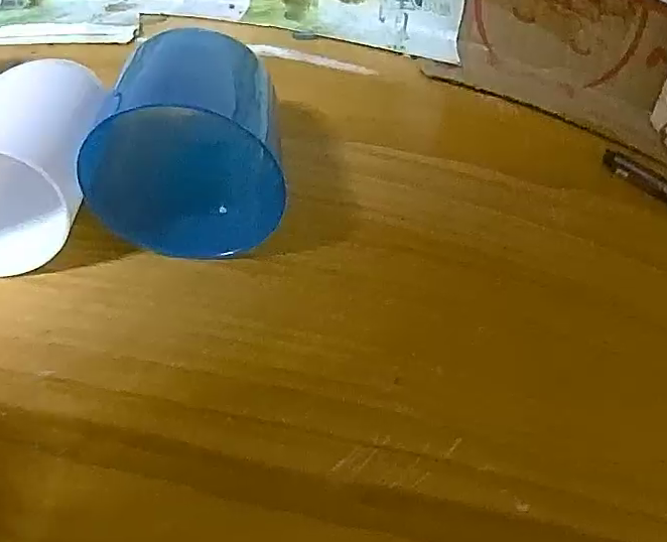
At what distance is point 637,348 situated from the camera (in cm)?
24.1

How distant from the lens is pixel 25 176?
0.18 meters

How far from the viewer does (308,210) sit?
0.853ft

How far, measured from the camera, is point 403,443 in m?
0.18

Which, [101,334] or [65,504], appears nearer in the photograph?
[65,504]

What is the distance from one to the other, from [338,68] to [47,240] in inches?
9.39

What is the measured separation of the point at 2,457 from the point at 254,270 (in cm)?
11.1

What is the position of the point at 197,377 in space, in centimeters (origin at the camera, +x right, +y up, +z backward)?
(-4.2, -3.3, -18.7)

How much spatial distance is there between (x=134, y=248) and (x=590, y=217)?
22.4 cm

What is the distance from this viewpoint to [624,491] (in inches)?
7.36

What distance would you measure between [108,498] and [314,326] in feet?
0.30

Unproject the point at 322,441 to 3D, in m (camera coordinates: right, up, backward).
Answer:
(-0.003, -0.050, -0.178)

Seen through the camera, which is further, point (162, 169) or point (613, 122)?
point (613, 122)

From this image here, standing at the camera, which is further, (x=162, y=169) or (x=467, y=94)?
(x=467, y=94)

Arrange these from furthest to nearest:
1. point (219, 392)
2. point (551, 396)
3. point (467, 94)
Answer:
point (467, 94)
point (551, 396)
point (219, 392)

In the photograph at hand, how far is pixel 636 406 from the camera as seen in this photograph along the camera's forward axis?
21.6 centimetres

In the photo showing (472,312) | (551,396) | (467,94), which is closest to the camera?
(551,396)

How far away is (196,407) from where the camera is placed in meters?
0.18

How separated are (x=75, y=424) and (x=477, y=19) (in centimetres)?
40.6

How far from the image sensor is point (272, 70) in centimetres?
36.5

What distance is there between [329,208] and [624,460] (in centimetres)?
15.1

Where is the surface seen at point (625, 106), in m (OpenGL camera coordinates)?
(0.232, 0.142, -0.443)

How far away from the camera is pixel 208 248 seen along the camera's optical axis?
0.23 meters
